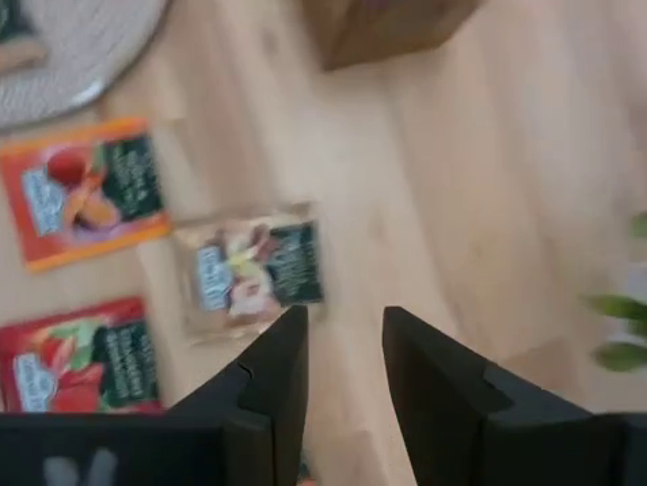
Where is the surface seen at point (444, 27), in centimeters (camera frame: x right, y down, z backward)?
(6.4, -11.4, -23.7)

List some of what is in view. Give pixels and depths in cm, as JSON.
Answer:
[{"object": "pale sachet", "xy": [251, 270], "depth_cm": 23.8}]

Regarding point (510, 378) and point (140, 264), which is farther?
point (140, 264)

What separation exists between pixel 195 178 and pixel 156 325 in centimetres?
8.0

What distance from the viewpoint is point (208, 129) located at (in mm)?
237

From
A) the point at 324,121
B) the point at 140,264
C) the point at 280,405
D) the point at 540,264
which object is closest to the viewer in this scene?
the point at 280,405

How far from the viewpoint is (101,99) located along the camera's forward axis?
0.23m

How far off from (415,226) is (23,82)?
0.719 ft

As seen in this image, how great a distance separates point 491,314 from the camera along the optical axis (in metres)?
0.26

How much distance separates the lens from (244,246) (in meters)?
0.24

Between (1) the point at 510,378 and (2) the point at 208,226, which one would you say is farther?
(2) the point at 208,226

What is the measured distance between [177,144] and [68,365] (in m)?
0.13

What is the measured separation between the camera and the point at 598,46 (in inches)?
11.20

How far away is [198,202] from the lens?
0.23 meters

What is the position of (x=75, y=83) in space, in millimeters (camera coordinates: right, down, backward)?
(-126, -81, -218)

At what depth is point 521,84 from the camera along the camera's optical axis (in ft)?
0.90

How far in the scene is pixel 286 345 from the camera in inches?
3.23

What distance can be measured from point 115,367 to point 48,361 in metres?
0.03
